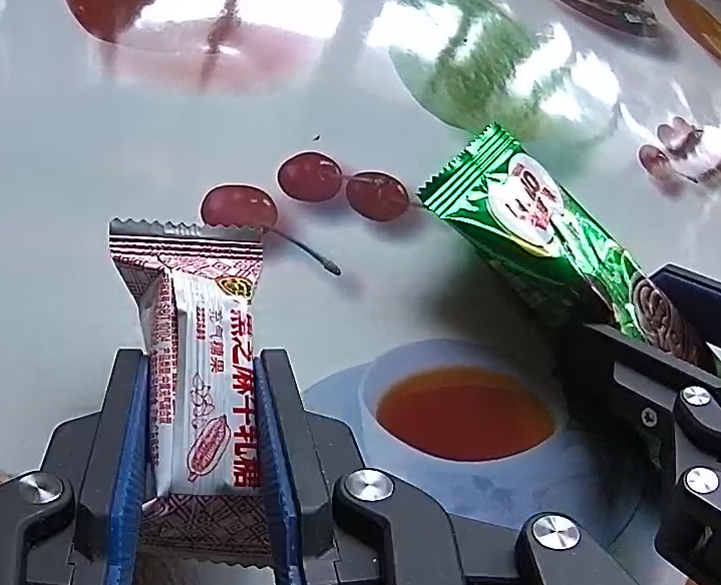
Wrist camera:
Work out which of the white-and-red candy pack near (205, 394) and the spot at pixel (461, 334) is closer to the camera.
The white-and-red candy pack near (205, 394).
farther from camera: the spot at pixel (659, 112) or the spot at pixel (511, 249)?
The spot at pixel (659, 112).
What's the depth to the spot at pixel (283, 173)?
About 17.4 centimetres.
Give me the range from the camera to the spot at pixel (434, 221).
About 18.3 centimetres.
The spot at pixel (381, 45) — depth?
About 21.4 centimetres.
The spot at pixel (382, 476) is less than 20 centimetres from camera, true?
Yes.
